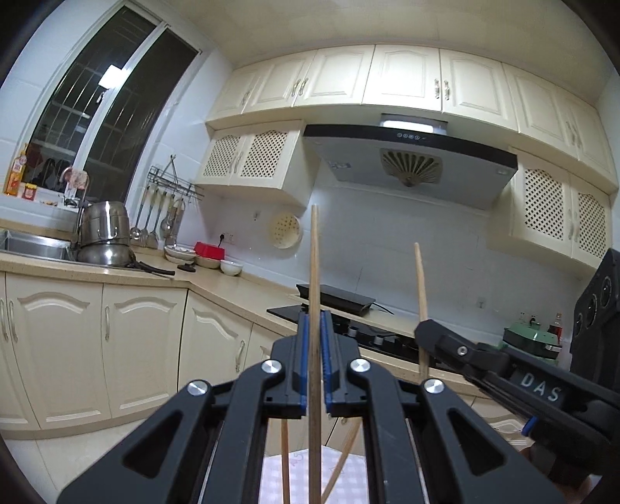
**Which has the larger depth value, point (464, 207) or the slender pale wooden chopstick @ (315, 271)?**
point (464, 207)

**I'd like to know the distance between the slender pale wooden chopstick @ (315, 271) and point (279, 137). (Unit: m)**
1.298 m

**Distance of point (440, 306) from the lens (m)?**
1.100 m

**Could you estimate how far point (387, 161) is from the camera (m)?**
1.010 m

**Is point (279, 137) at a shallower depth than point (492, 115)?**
no

